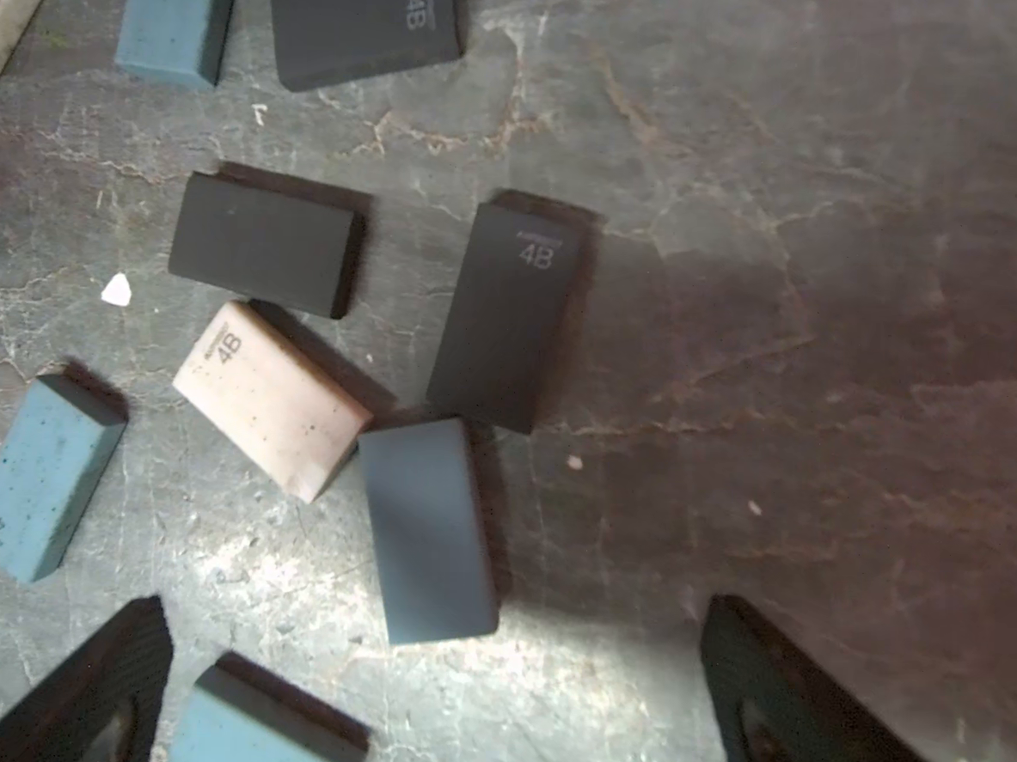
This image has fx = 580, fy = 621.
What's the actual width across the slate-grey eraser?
1.0 inches.
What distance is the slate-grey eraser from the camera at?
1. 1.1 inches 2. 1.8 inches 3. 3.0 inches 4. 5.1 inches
4.
